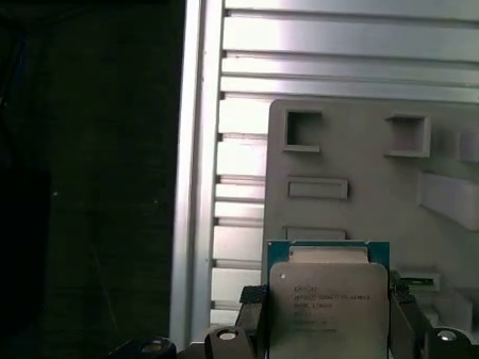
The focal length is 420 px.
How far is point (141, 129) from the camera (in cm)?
124.4
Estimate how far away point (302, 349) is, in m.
0.149
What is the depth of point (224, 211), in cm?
40.1
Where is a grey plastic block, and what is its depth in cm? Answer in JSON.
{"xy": [478, 207], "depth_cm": 25.5}
